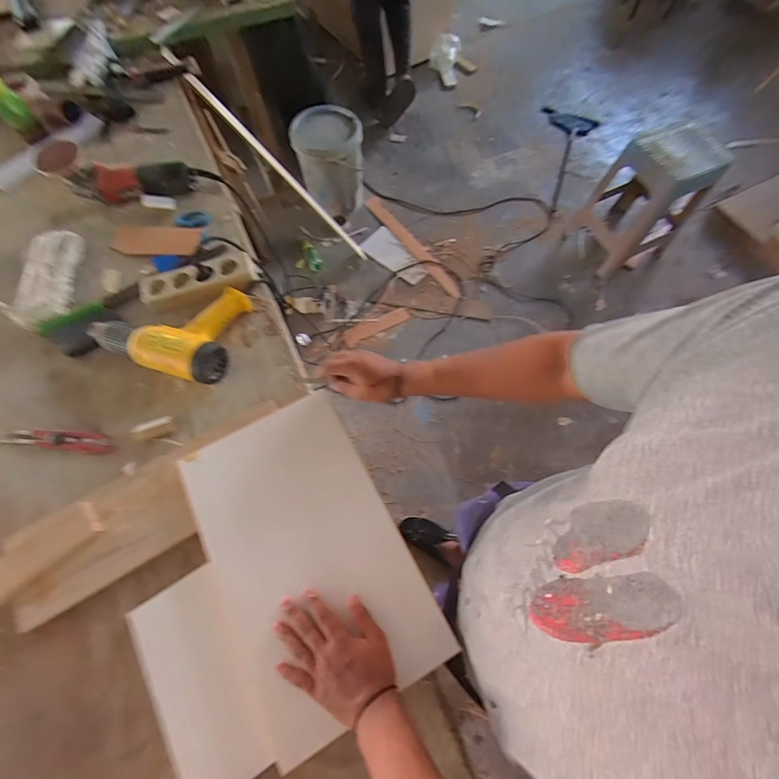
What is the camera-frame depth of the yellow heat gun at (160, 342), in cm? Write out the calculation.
Edge pixels: (98, 345), (254, 305)
Actual size parallel to the image plane ≈ 28.2 cm
Size in the image = √((254 − 98)² + (345 − 305)²) = 161 px
Focal length ≈ 360 px
Distance from the camera = focal length × actual size ÷ size in the image = 360 × 28.2 ÷ 161 = 63.1 cm
